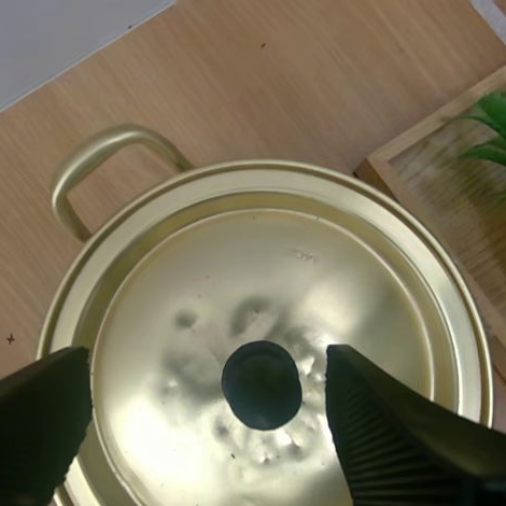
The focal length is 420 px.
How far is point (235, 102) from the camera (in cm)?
24.8
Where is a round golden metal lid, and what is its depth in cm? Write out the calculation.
Position in the image: (285, 253)
Edges: (42, 339), (483, 339)
Apparent span = 483 - 42 = 441 px
True span: about 16.8 cm
Depth = focal length * true span / apparent span = 420 * 16.8 / 441 = 16.0 cm
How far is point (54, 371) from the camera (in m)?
0.10
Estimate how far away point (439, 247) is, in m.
0.17
